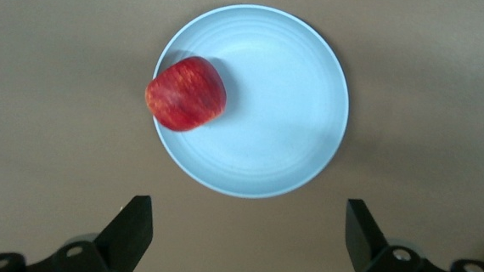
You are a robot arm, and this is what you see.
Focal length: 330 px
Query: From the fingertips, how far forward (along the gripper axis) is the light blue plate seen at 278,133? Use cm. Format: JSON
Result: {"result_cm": 19.0}
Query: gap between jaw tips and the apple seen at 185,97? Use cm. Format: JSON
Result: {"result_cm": 15.1}
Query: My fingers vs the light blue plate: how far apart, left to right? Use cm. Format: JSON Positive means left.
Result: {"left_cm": -1.9}
